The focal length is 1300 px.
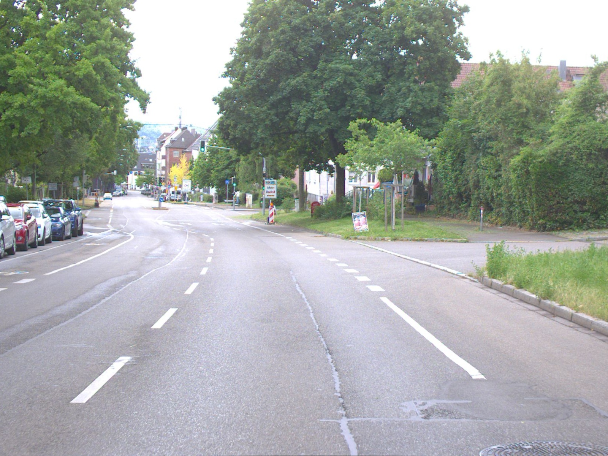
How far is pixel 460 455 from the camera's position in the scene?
314 inches

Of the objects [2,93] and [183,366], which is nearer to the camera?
[183,366]

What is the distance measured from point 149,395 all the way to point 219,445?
2201mm

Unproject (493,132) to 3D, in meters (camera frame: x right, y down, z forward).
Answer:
(7.97, -3.99, 54.77)

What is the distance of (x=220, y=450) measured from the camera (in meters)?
8.09

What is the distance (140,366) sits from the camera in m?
12.2

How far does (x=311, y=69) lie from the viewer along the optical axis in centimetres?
7342

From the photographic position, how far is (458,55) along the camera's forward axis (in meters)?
70.4

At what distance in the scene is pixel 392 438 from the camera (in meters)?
8.46

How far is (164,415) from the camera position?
938cm

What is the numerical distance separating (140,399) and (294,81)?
6040 cm

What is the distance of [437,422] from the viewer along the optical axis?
925 centimetres

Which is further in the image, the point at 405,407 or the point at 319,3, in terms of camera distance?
the point at 319,3

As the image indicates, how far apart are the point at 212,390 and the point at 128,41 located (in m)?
49.4

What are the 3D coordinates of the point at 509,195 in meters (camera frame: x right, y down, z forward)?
(8.76, -1.39, 55.43)

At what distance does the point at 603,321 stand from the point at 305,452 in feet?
27.6

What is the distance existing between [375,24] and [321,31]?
338 inches

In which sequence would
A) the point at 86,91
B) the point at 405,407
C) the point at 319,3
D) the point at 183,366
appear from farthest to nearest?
1. the point at 319,3
2. the point at 86,91
3. the point at 183,366
4. the point at 405,407

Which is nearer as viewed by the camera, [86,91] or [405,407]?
[405,407]

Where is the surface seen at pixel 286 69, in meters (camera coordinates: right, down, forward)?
(-0.93, -8.53, 70.41)

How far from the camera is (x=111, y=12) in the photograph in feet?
195

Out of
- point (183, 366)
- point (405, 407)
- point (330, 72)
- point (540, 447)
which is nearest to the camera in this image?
point (540, 447)

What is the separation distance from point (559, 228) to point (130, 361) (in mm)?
37509
